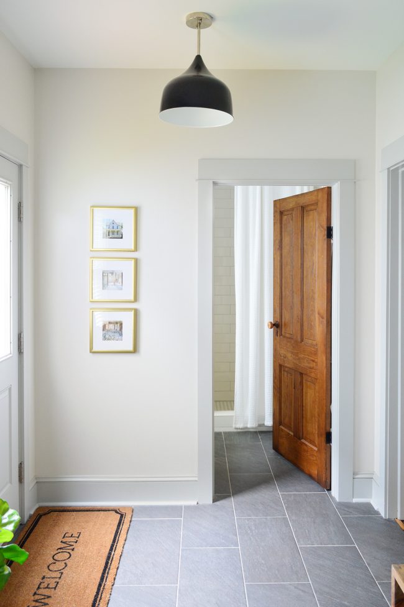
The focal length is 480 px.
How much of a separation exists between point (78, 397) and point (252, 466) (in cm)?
147

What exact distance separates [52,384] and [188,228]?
4.40ft

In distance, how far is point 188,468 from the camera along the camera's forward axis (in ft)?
10.3

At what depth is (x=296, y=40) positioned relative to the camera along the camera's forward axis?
8.70 ft

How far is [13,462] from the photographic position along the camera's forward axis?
281 cm

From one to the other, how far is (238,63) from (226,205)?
2.05 m

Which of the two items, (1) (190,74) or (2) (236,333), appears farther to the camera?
(2) (236,333)

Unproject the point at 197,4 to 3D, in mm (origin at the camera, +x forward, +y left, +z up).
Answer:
(2285, 19, 1432)

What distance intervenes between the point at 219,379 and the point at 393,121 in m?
3.02

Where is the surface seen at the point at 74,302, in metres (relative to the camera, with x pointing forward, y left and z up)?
(3.09, 0.82, 0.01)

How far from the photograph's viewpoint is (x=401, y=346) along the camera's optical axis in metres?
2.89

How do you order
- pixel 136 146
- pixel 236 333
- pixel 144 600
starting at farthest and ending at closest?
pixel 236 333
pixel 136 146
pixel 144 600

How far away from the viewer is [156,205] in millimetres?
3066

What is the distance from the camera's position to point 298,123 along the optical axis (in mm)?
3066

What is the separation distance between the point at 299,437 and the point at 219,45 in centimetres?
271

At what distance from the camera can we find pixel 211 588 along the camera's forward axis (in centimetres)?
227

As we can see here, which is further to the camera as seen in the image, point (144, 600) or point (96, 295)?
point (96, 295)

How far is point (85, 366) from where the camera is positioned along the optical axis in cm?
311

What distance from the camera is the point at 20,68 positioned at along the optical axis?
2818mm

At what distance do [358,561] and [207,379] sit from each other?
1.31 m

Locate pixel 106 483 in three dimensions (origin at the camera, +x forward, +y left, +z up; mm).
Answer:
(3104, 620, -1168)

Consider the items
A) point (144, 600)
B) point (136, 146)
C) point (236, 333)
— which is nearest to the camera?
point (144, 600)

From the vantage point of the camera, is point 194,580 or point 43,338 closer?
point 194,580
